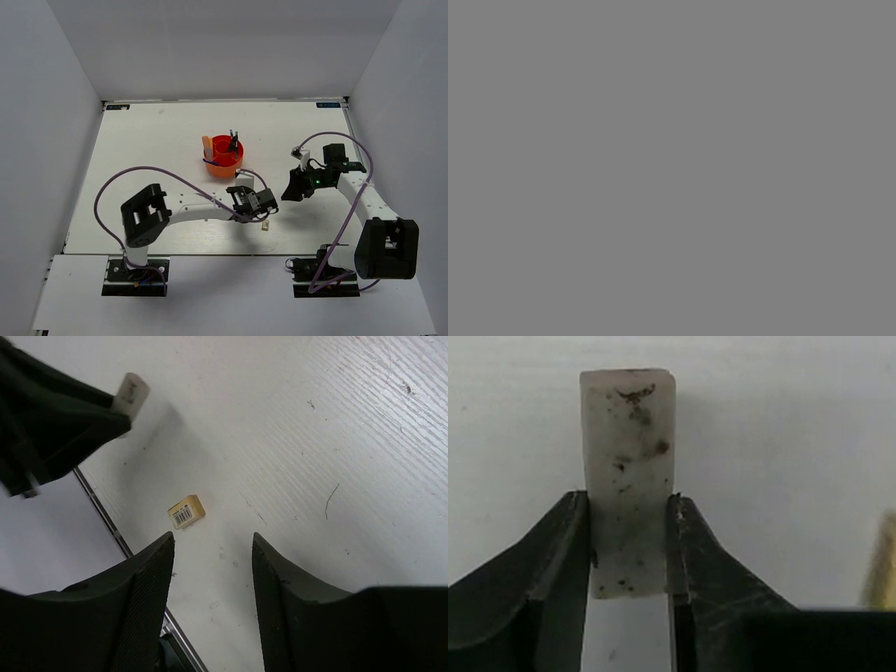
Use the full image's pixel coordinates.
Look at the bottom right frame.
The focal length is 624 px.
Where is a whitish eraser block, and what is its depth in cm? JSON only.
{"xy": [627, 443], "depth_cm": 13.2}
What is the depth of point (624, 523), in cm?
14.0
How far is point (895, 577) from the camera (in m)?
0.190
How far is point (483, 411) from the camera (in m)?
0.190
